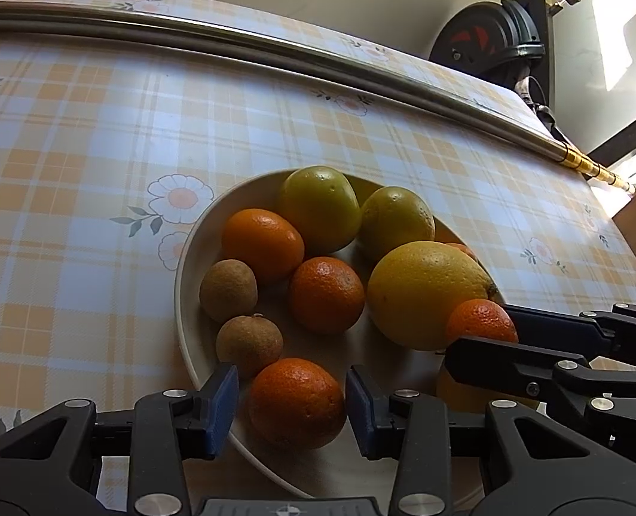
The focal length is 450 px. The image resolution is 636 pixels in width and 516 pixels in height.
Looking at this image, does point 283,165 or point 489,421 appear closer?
point 489,421

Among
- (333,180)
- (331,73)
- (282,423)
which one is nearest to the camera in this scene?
(282,423)

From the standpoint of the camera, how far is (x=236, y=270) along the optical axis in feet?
0.63

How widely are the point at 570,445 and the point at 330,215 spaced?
0.17 metres

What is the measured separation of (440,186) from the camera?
36.5 cm

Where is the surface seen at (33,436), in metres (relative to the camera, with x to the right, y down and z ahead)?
(-0.058, 0.037, 0.073)

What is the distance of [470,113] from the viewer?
45.2 centimetres

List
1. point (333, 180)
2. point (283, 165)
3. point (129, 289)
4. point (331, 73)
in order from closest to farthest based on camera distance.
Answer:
point (129, 289) → point (333, 180) → point (283, 165) → point (331, 73)

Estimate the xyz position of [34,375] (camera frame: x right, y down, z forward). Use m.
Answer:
(-0.117, 0.049, 0.154)

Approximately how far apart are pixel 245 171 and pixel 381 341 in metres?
0.14

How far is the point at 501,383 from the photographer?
5.93 inches

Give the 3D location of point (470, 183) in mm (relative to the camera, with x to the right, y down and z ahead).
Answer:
(140, -68, 392)

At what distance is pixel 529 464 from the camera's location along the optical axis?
6.6cm

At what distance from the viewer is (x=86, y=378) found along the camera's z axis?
163 mm

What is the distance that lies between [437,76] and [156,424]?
1.884ft

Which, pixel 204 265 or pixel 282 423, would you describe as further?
pixel 204 265

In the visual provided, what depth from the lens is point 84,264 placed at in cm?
19.5

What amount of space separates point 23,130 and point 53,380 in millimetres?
165

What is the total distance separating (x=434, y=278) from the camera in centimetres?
20.1

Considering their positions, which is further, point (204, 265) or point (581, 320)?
point (204, 265)

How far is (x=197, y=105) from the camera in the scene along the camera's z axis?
0.992 feet

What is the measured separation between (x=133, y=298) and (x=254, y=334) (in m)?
0.06

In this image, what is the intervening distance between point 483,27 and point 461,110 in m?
1.03
